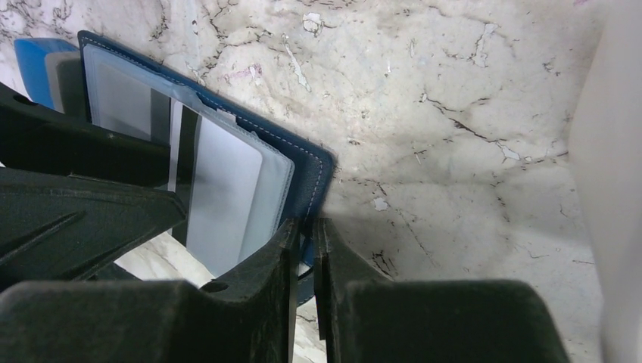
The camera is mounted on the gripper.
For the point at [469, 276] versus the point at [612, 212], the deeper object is the point at [469, 276].
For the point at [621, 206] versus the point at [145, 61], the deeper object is the point at [145, 61].
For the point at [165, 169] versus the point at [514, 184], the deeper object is the point at [165, 169].
